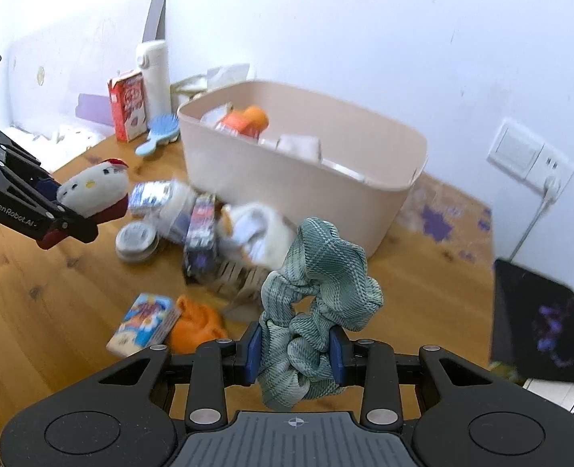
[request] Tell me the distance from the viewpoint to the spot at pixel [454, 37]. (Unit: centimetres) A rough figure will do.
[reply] Approx. 36 cm.
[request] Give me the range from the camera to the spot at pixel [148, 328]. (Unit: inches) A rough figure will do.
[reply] Approx. 9 in.
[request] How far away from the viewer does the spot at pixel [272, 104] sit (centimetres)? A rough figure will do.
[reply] Approx. 46 cm.
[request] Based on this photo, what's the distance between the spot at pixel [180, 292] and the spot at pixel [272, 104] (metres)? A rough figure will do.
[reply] Approx. 0.33 m.
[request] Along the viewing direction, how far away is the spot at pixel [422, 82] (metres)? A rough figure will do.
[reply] Approx. 0.43 m.
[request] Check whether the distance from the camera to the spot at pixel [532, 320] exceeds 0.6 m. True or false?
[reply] False.
